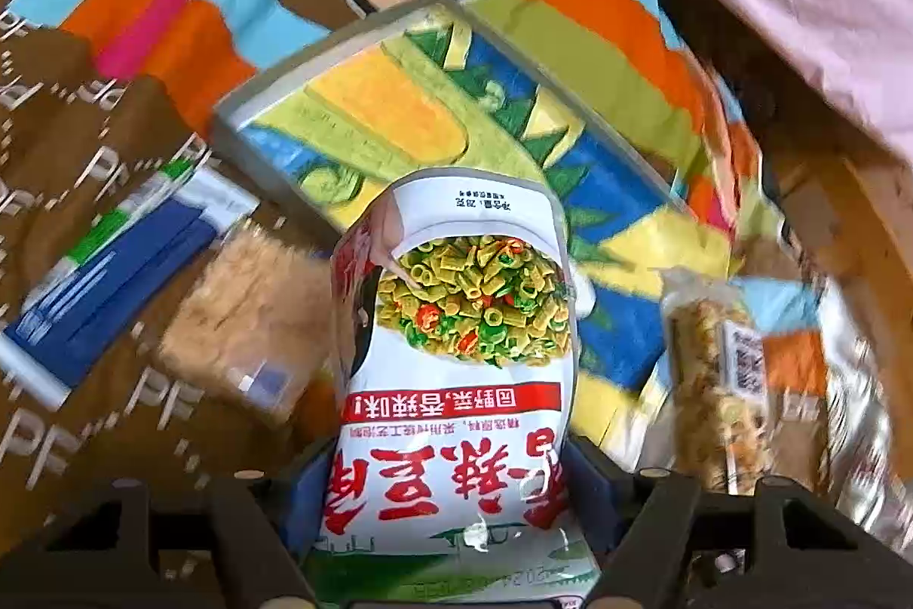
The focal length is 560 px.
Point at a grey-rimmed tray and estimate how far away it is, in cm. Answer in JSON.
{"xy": [313, 55], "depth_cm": 34.9}
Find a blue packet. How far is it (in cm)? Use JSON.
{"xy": [109, 289], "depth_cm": 22.3}
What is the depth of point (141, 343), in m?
0.227
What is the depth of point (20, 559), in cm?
5.9
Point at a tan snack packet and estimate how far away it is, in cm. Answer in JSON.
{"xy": [245, 327], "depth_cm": 25.0}
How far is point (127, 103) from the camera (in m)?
0.265
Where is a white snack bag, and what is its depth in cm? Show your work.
Position in the image: (456, 319)
Endpoints: (337, 383), (572, 394)
Size in the image = √((572 − 337)² + (394 − 383)²) = 235 px
Real size ≈ 6.1 cm
Depth = focal length × real size ÷ size in the image = 560 × 6.1 ÷ 235 = 14.5 cm
